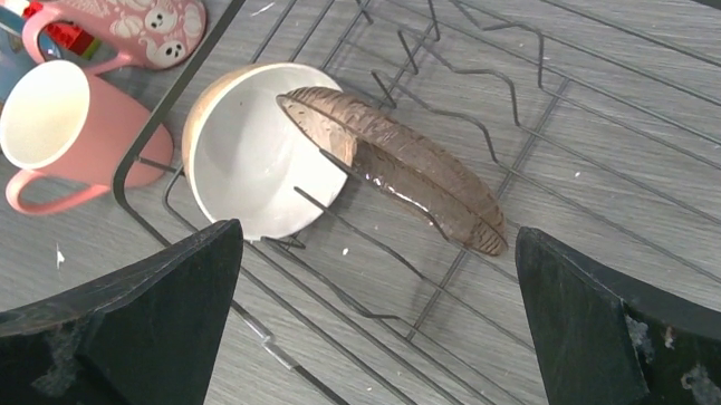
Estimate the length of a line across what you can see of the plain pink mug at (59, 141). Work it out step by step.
Real size ≈ 12.0 cm
Edge pixels: (22, 212), (95, 76)
Size in pixels = √((95 − 22)² + (212 − 76)²) = 154 px
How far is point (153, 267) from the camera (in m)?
0.102
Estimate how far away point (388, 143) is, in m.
0.213
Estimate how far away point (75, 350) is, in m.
0.071
